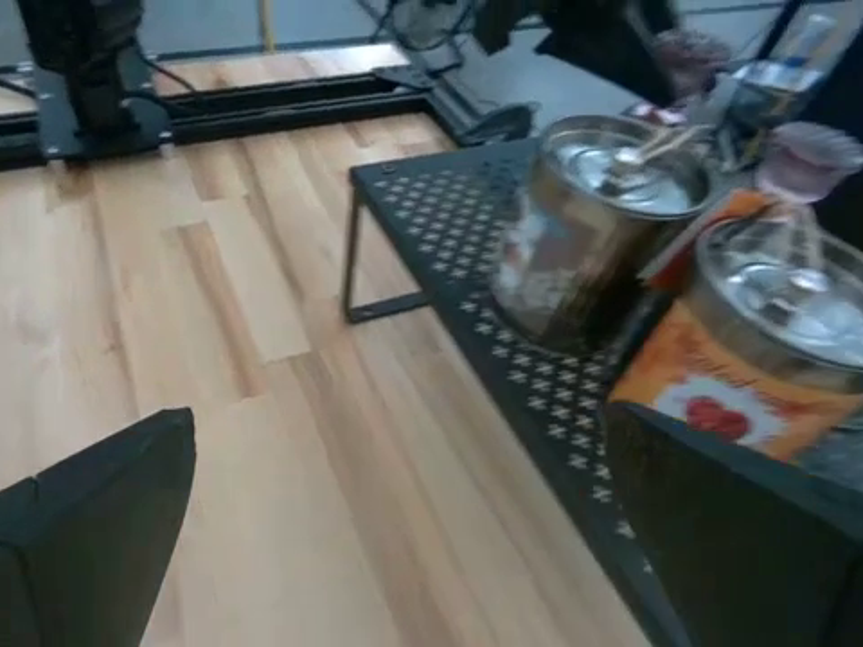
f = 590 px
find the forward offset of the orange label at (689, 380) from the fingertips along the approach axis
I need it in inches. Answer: Estimated 3.9 in.
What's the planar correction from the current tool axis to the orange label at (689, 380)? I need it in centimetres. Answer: You'd move 11.4 cm to the right and 3.8 cm down.
